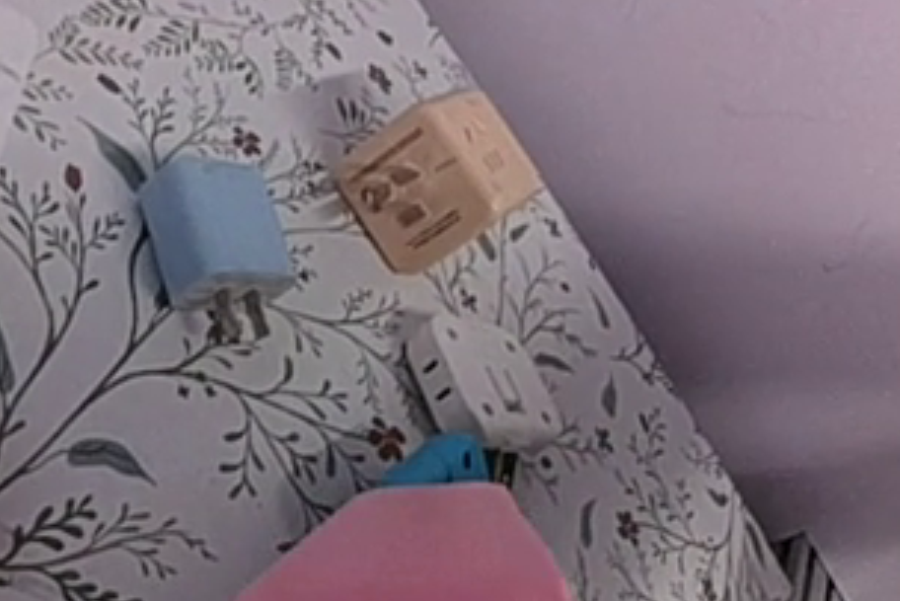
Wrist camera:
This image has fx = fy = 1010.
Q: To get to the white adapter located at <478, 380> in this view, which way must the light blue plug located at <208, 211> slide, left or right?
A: right
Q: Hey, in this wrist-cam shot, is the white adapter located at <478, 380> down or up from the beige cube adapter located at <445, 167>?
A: down
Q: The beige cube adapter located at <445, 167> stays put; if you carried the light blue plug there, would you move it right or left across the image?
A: right
